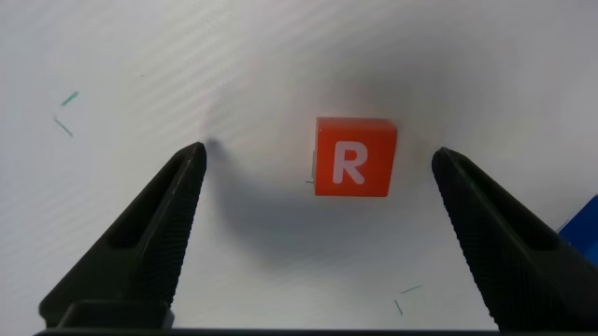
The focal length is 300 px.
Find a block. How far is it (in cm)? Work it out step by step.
Position in the image: (356, 140)
Edges: (315, 155), (392, 159)
Span in the image = √((392 − 315)² + (159 − 155)²) = 77 px
Physical span ≈ 2.9 cm
Depth = focal length × physical span ÷ span in the image = 300 × 2.9 ÷ 77 = 11.3 cm
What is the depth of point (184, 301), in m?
0.165
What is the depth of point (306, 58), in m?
0.116
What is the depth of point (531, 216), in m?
0.086
